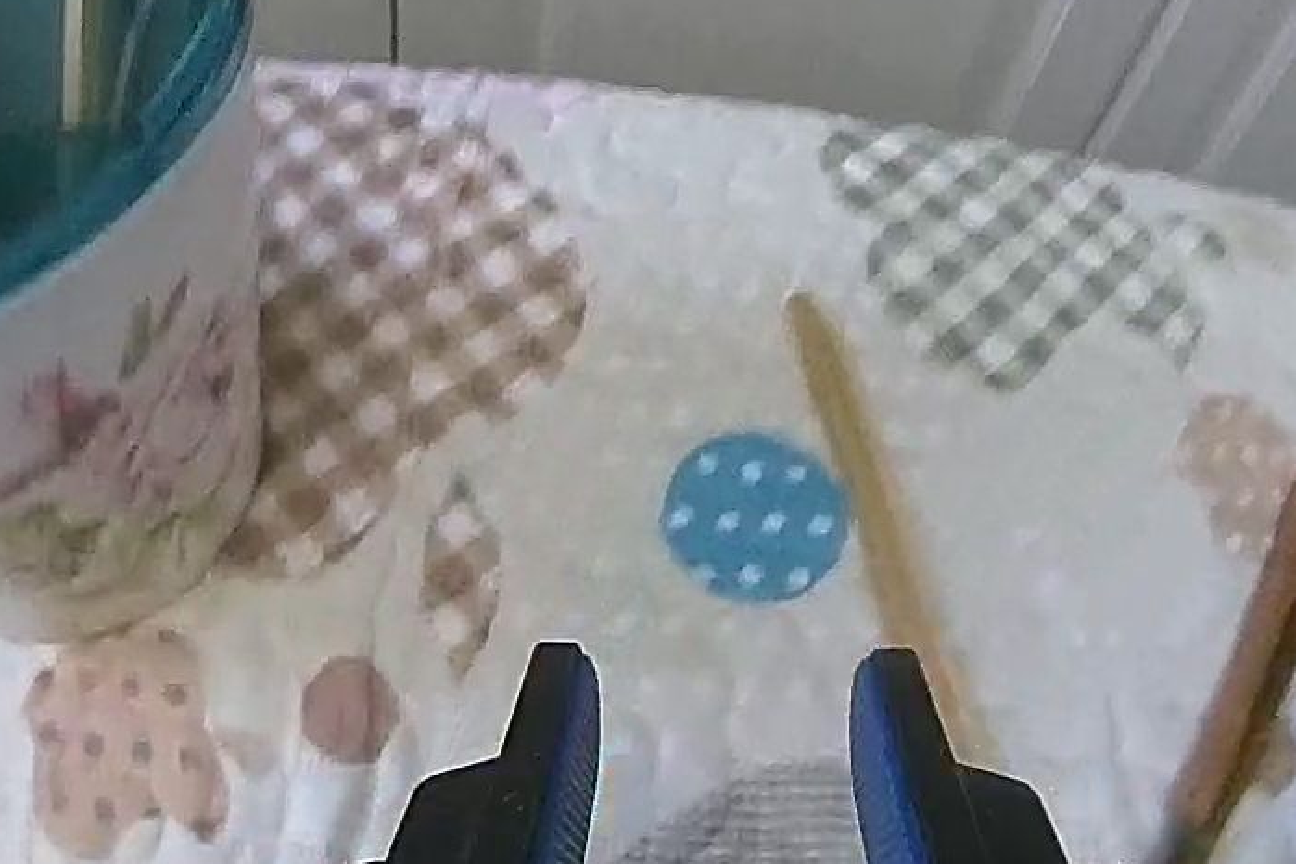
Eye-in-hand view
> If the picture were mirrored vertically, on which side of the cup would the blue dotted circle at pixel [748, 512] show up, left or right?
right
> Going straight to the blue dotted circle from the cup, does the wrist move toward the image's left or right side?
right
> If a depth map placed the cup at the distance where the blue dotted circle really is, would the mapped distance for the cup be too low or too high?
too high
